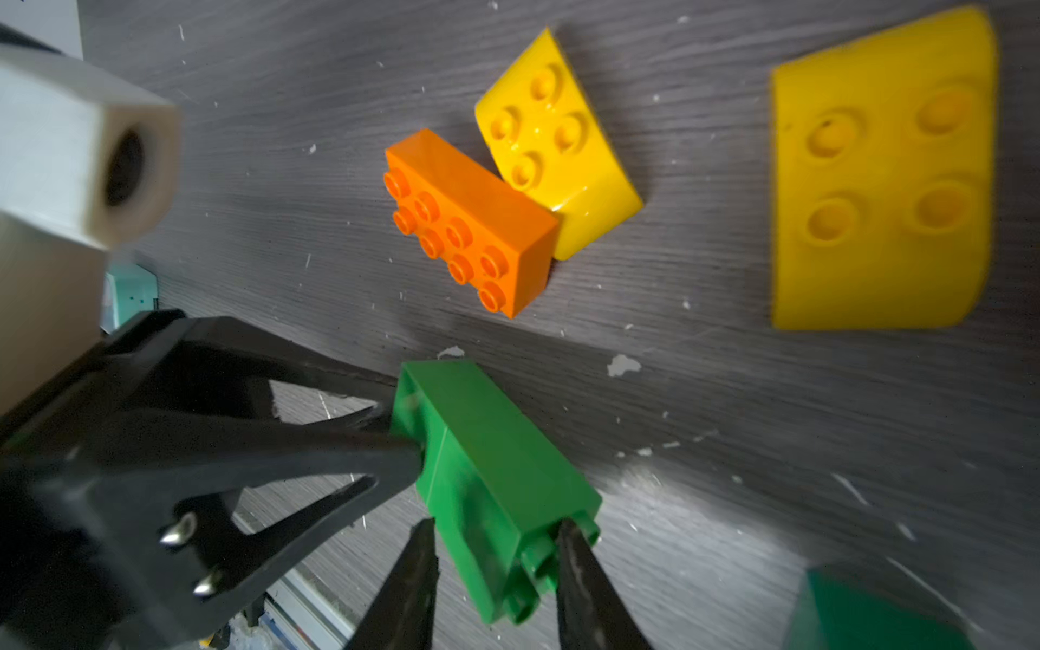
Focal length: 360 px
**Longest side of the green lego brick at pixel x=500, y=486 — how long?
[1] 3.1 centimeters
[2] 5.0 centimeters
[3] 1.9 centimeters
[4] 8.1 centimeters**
4

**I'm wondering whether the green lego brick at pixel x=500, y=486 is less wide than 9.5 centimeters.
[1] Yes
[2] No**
1

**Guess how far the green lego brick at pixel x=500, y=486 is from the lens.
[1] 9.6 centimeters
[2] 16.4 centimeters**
1

